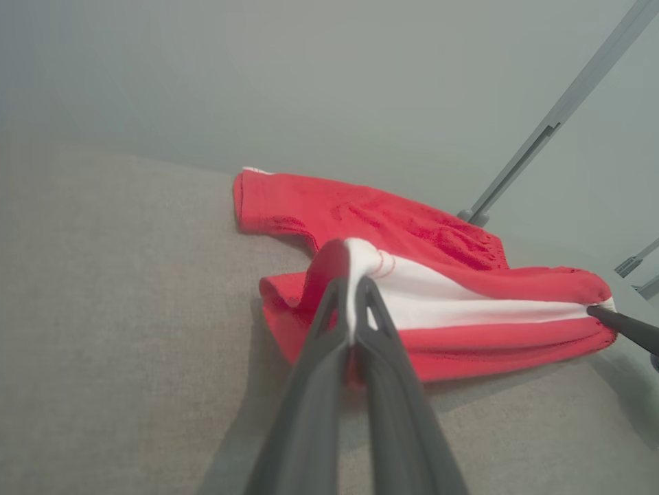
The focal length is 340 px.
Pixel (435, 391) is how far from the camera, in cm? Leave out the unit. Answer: 20.6
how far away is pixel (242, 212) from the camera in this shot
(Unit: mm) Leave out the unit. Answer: 260
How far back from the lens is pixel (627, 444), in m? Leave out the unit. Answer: 0.238
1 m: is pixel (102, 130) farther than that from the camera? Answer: nope
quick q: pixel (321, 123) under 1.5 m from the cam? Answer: yep
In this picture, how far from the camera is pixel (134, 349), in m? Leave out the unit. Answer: 0.164
